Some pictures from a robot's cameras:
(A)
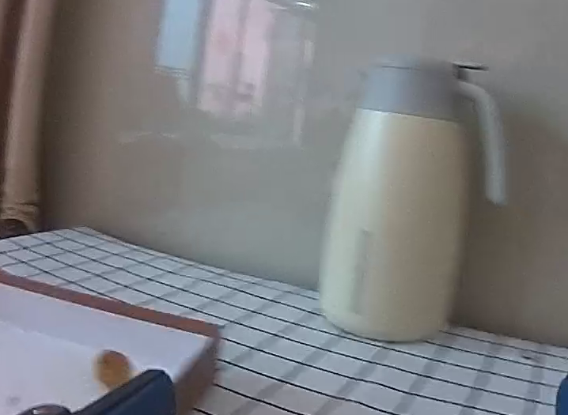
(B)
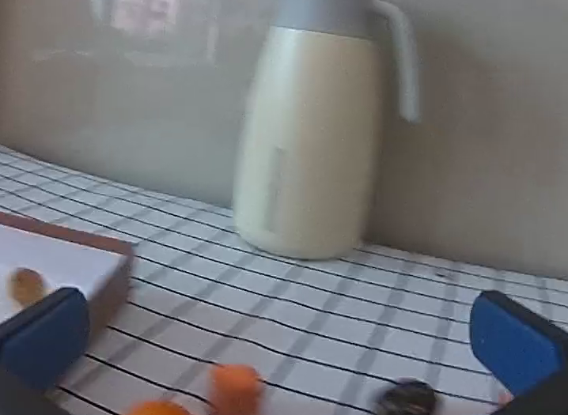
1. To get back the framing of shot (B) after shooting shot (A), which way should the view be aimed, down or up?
Down.
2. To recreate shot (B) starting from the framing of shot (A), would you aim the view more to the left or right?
Right.
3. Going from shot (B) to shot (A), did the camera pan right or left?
Left.
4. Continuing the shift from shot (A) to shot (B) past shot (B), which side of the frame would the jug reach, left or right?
Left.
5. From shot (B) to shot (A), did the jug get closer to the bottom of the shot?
Yes.
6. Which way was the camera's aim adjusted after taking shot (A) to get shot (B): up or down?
Down.
